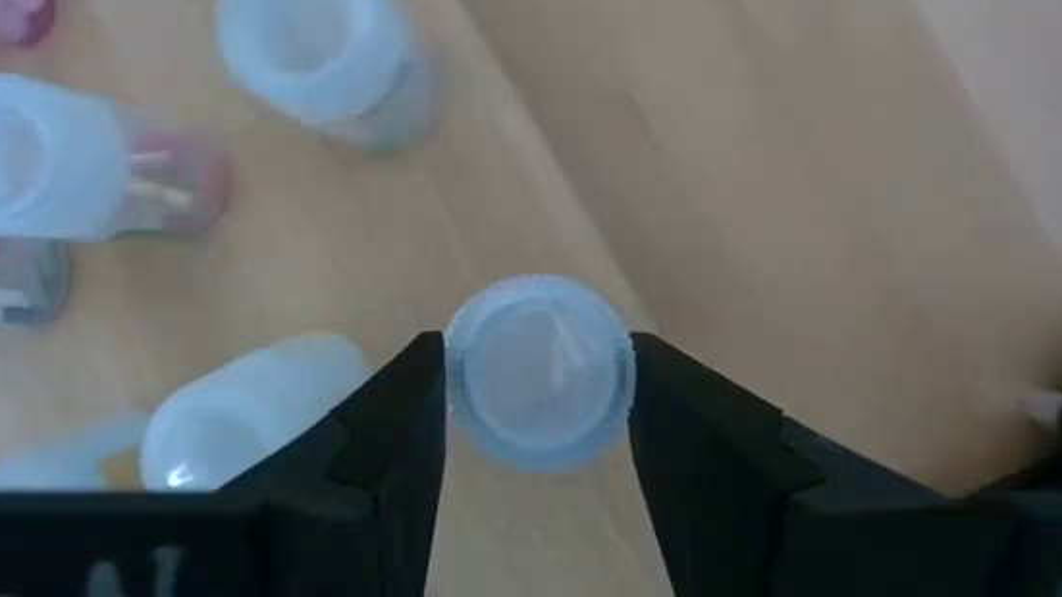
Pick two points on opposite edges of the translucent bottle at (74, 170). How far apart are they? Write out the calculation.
Physical span ≈ 3.1 cm
Edge pixels: (58, 237), (93, 97)
Span in the image = √((93 - 58)² + (237 - 97)²) = 144 px
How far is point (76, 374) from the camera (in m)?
0.186
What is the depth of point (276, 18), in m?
0.116
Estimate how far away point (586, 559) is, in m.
0.173
